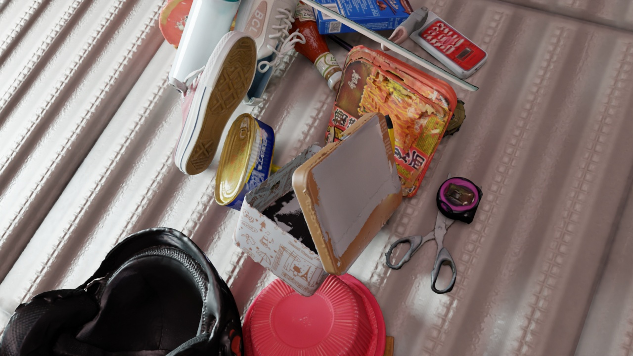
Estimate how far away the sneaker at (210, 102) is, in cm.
69.2
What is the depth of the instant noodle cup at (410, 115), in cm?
63.5
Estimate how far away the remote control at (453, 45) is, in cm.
72.9
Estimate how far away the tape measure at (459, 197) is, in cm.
61.8
